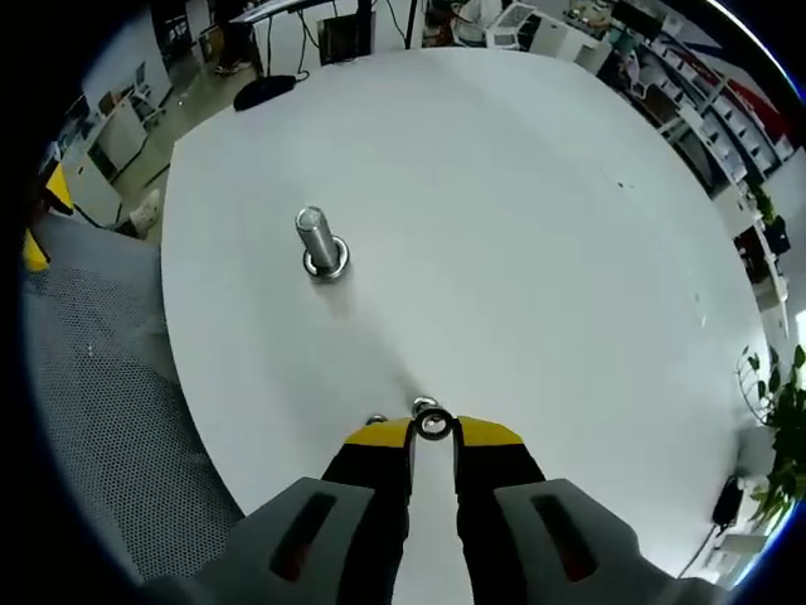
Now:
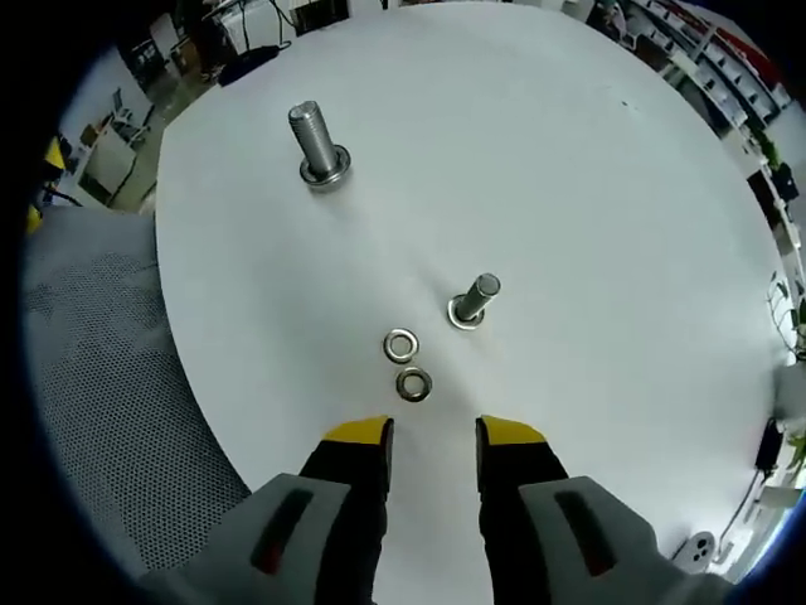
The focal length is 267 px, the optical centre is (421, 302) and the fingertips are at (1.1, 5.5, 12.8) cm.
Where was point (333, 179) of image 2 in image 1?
[333, 276]
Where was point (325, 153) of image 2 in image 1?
[327, 253]
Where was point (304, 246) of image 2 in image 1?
[304, 333]
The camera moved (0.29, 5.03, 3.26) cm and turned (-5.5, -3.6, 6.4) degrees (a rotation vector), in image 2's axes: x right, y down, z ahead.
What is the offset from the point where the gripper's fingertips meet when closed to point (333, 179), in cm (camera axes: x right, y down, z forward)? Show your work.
In image 1: (333, 276)
Lens distortion: too large to triangulate
Estimated depth ≈ 15.6 cm
Right of the camera ≈ -5.8 cm
Down from the camera ≈ -8.1 cm
Offset = (right, down, depth) - fingertips = (-5.8, -8.1, 15.6) - (1.1, 5.5, 12.8) = (-6.9, -13.6, 2.8) cm
If I closed now, would that point be between the fingertips? no
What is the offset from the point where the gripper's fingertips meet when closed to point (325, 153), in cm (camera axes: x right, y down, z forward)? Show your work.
In image 1: (327, 253)
Lens distortion: too large to triangulate
Estimated depth ≈ 14.0 cm
Right of the camera ≈ -6.0 cm
Down from the camera ≈ -9.3 cm
Offset = (right, down, depth) - fingertips = (-6.0, -9.3, 14.0) - (1.1, 5.5, 12.8) = (-7.1, -14.8, 1.2) cm
If I closed now, would that point be between the fingertips? no
